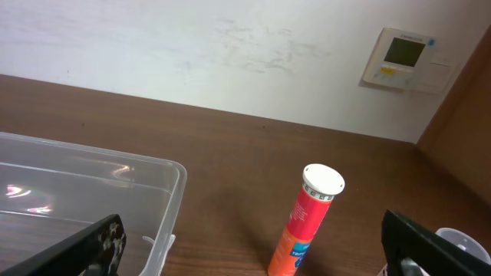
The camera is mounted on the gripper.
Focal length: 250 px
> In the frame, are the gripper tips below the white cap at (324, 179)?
yes
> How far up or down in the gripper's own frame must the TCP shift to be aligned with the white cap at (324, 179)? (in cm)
4.1 cm down
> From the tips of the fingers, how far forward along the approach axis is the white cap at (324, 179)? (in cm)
9.3 cm
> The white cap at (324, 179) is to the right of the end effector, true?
yes
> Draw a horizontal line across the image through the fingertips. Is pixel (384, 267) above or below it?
below
